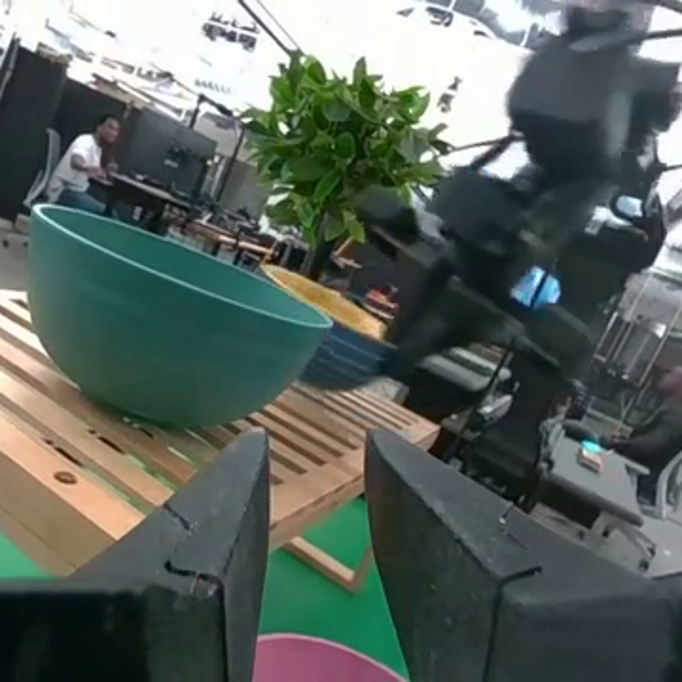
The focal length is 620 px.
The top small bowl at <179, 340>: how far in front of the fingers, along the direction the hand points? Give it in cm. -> roughly 12.1 cm
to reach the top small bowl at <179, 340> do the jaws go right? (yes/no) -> no
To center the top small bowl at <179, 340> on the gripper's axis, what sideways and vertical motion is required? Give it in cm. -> 4.2 cm left and 2.1 cm down
